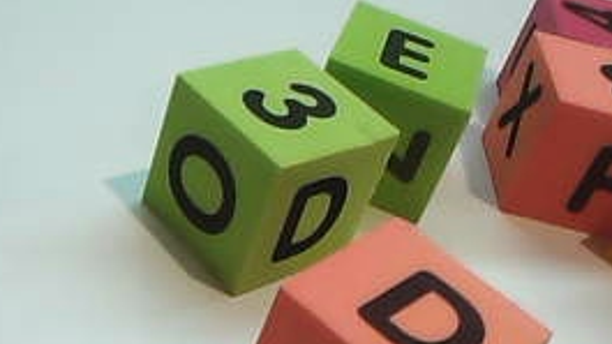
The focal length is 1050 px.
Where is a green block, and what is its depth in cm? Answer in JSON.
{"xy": [266, 162], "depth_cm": 28.7}
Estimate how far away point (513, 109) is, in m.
0.402
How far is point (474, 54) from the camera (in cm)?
37.4
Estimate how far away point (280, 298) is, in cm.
24.6
